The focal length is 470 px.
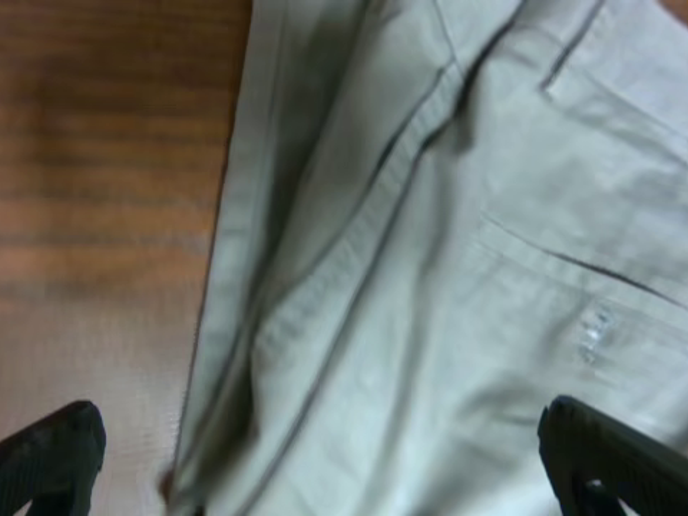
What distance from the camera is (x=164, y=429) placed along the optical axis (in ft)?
0.58

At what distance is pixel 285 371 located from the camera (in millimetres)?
194

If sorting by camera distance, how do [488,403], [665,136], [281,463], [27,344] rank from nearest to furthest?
[27,344] < [281,463] < [488,403] < [665,136]

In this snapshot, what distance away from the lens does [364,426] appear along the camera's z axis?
20.9 cm

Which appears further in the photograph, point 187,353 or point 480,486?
point 480,486

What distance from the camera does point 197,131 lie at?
174 millimetres

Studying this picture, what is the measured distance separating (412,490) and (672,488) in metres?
0.17

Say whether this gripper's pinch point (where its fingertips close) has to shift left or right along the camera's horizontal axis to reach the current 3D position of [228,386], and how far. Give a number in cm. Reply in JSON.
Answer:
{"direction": "left", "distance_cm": 4.1}

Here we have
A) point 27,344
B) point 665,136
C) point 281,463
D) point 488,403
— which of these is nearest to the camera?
point 27,344

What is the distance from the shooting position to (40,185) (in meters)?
0.16

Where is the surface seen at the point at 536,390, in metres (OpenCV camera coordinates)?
(0.097, 0.067, 0.238)

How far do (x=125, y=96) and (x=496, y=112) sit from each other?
16.0cm

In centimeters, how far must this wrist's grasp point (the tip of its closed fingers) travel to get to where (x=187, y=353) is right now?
10.1

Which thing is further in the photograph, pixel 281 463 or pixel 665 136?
pixel 665 136

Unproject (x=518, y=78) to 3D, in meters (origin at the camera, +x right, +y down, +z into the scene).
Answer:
(0.081, -0.084, 0.221)

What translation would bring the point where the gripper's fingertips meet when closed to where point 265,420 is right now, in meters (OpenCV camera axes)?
(-0.027, 0.034, 0.097)

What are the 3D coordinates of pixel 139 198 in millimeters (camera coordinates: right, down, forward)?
(-76, -22, 168)

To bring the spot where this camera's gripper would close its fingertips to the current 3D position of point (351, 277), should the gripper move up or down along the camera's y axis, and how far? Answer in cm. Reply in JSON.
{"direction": "up", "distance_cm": 2.6}

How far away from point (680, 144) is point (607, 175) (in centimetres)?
5.5

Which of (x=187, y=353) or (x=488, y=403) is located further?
(x=488, y=403)

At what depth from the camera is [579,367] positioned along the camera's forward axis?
0.25 metres

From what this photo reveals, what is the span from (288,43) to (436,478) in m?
0.20

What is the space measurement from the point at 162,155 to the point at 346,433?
13.9 centimetres

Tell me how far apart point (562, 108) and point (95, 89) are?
20.8 centimetres

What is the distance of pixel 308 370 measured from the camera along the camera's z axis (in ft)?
0.65

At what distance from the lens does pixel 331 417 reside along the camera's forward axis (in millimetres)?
203

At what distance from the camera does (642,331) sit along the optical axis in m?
0.26
